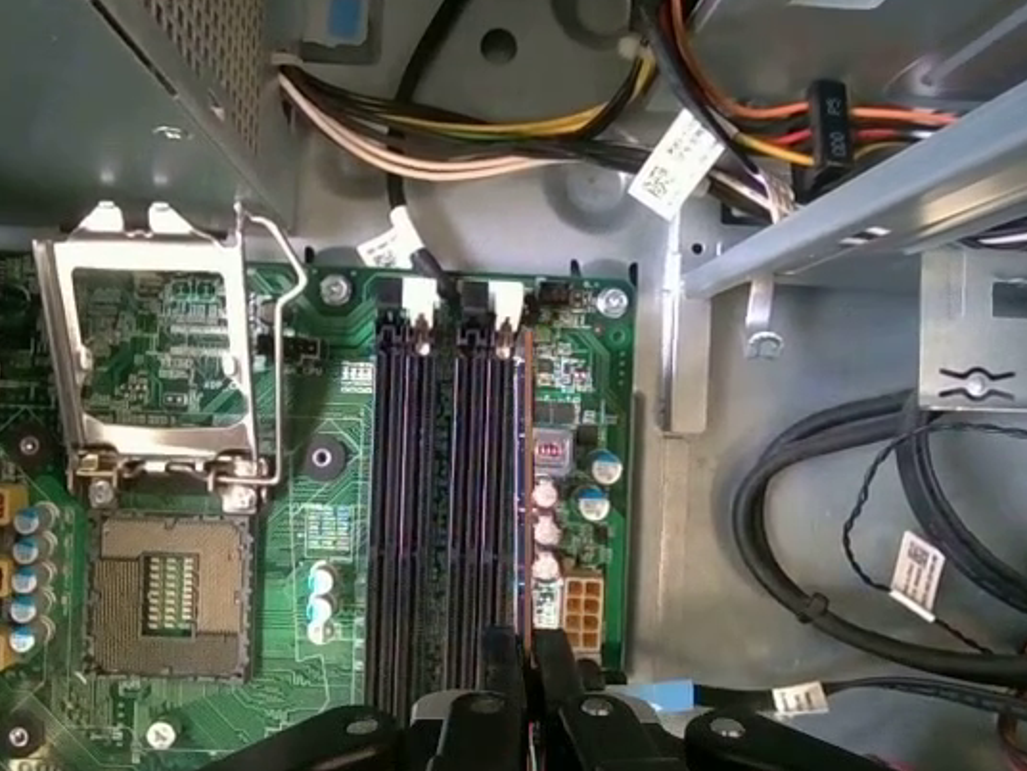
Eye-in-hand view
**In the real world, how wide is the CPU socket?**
0.04 m

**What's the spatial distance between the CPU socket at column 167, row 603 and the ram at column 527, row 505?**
0.10 m

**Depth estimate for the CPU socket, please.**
0.19 m

